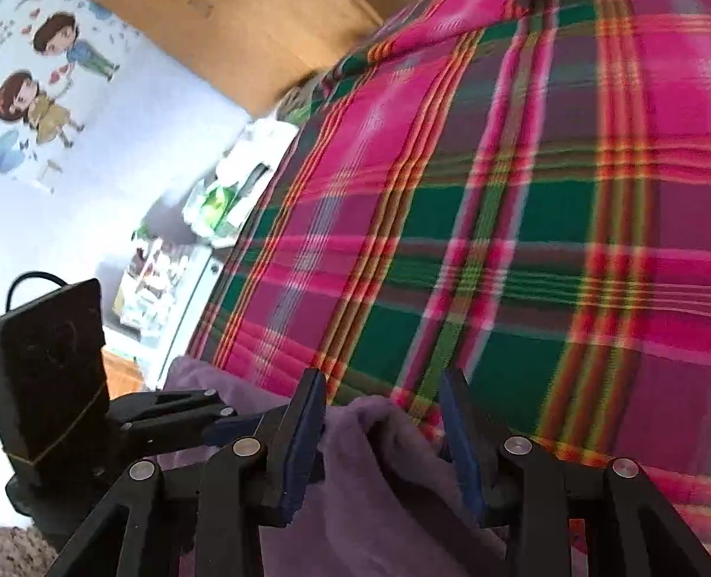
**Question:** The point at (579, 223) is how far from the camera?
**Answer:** 13.7 centimeters.

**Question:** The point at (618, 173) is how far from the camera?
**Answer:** 12.9 centimeters.

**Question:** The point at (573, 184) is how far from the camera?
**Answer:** 14.6 centimeters.

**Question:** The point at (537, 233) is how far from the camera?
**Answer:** 15.1 centimeters.

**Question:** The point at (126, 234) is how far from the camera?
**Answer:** 115.3 centimeters.

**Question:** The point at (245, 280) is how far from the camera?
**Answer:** 34.2 centimeters.

